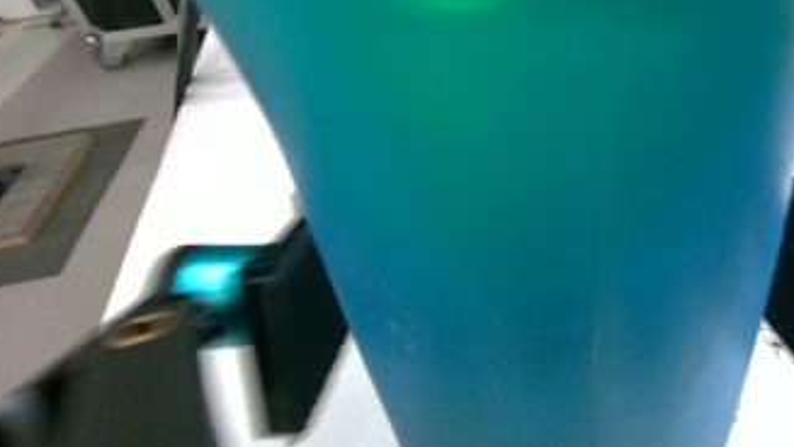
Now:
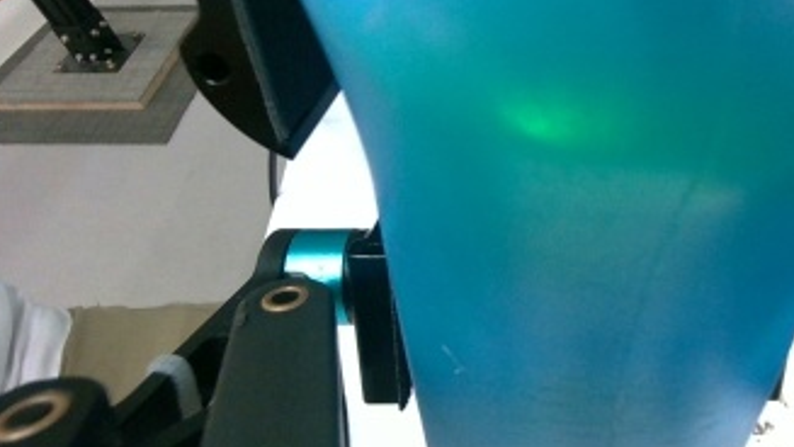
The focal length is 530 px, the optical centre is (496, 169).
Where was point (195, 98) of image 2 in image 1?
[92, 217]
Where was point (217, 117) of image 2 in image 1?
[121, 232]
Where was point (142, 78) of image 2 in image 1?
[23, 210]
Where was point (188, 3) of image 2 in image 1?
[76, 127]
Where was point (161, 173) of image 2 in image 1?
[53, 307]
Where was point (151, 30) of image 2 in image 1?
[34, 159]
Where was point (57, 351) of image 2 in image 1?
out of view
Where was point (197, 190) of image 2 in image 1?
[101, 317]
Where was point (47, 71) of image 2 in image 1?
out of view
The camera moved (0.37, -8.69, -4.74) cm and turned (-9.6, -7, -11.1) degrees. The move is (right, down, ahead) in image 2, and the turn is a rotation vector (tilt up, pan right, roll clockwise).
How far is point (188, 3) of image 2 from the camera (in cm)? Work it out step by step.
In image 1: (76, 127)
Lens distortion: small
Corrected for the turn = (76, 127) rotated by (9.6, 7, 11.1) degrees = (182, -28)
Disparity in y = -28 - 3 = -31 px
Pixels from centre = -28 - 169 = -197 px
Depth = (focal length * move down - pixels from centre * move ahead) / disparity = (530 * (-8.69) - (-197) * (-4.74)) / (-31) = (-4605.7 - 933.78) / (-31) = -5539.48 / (-31) = 178.7 cm
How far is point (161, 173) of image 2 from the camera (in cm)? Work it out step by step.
In image 1: (53, 307)
Lens distortion: small
Corrected for the turn = (53, 307) rotated by (9.6, 7, 11.1) degrees = (151, 136)
Disparity in y = 136 - 173 = -37 px
Pixels from centre = 136 - 169 = -33 px
Depth = (focal length * move down - pixels from centre * move ahead) / disparity = (530 * (-8.69) - (-33) * (-4.74)) / (-37) = (-4605.7 - 156.42) / (-37) = -4762.12 / (-37) = 128.7 cm
